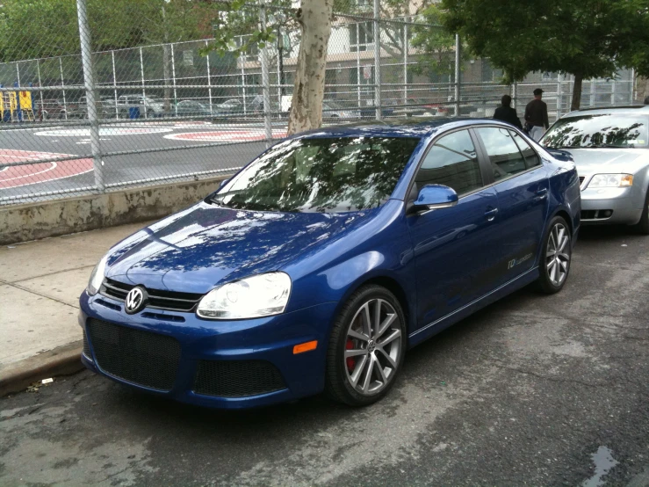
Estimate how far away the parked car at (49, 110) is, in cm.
854.3
